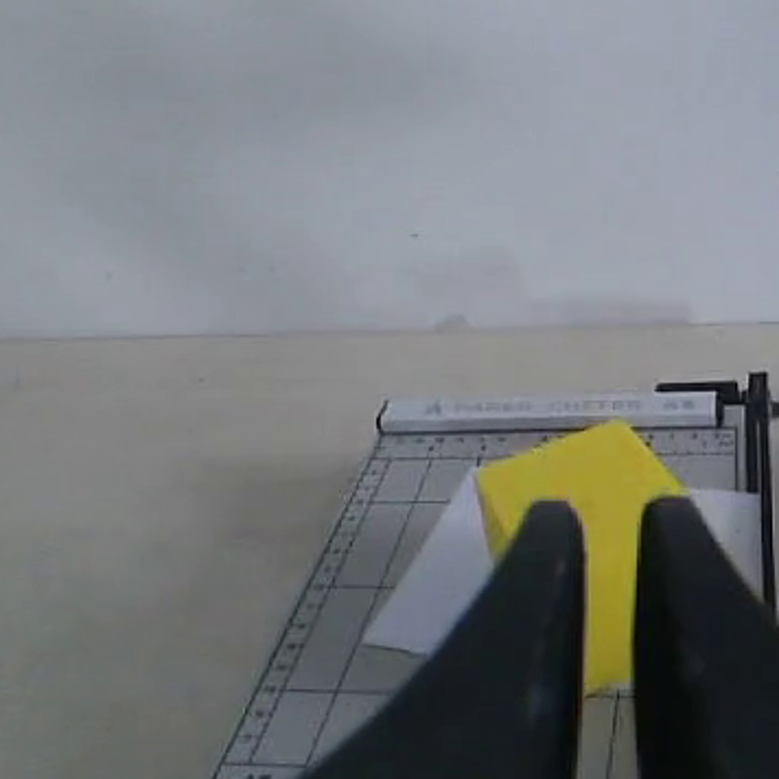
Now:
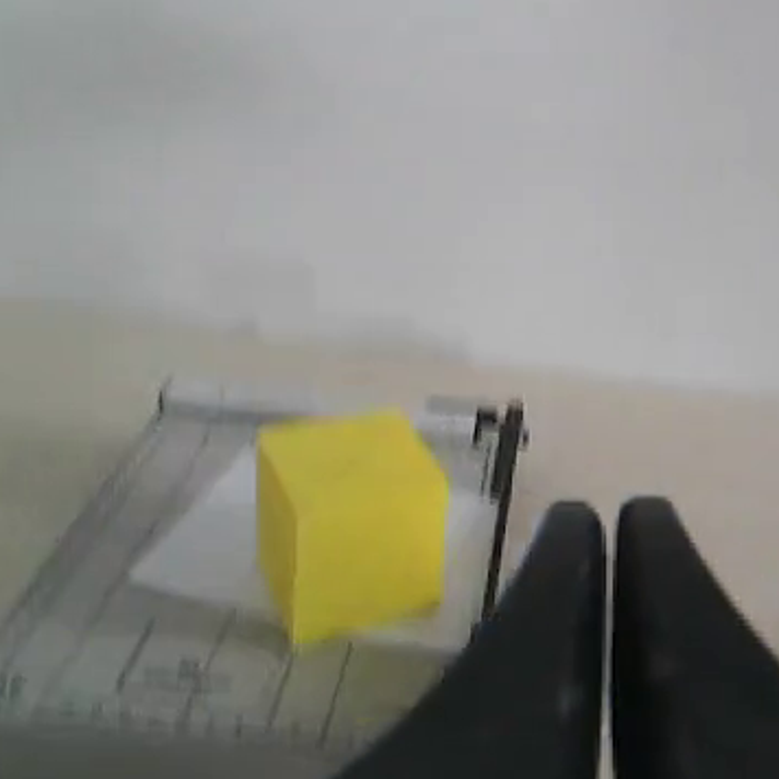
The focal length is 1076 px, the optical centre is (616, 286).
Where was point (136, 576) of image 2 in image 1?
[370, 638]
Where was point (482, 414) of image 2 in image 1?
[722, 388]
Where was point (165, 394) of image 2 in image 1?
[383, 420]
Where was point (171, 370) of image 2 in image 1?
[385, 391]
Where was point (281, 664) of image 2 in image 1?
hidden
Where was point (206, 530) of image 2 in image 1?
[440, 571]
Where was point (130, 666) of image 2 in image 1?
hidden
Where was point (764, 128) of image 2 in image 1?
out of view
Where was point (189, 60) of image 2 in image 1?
[348, 54]
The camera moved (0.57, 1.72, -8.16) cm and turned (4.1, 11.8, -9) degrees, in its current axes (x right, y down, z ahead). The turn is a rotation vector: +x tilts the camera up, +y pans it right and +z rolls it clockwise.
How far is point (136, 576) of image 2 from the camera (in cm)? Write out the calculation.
Match in image 1: (370, 638)
Lens distortion: small
Corrected for the turn = (370, 638) rotated by (-4.1, -11.8, 9) degrees = (46, 691)
Parallax in y = 691 - 576 = 115 px
Pixels from centre = 691 - 286 = 405 px
Depth = (focal length * move down - pixels from centre * move ahead) / parallax = (1076 * 1.72 - 405 * (-8.16)) / 115 = (1850.72 - (-3304.8)) / 115 = 5155.52 / 115 = 44.8 cm
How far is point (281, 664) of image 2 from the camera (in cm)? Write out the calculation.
Match in image 1: hidden, so can't triangulate
Depth by eye: about 41.9 cm
